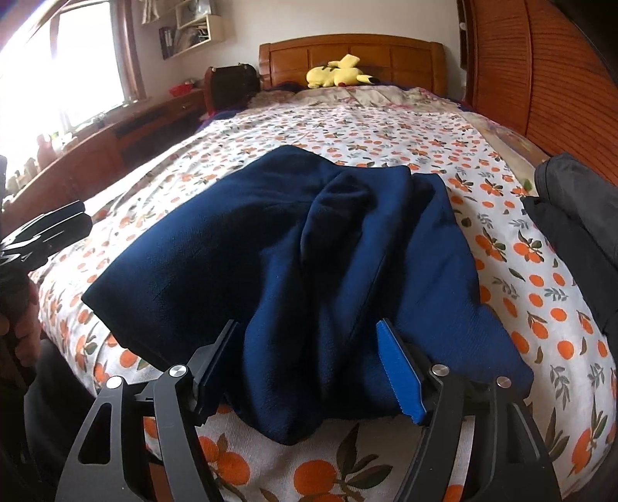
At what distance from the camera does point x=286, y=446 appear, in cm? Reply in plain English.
Point x=286, y=446 lies at roughly 11 centimetres from the camera.

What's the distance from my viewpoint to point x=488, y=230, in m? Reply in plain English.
Point x=488, y=230 sits 0.24 metres from the camera.

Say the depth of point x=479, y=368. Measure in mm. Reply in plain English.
The distance between the lens and point x=479, y=368 is 91 millimetres.

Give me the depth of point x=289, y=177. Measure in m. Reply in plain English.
Point x=289, y=177 appears at a camera distance of 0.24 metres.

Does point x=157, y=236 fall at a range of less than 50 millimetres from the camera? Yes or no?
no

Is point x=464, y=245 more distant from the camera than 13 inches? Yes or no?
no

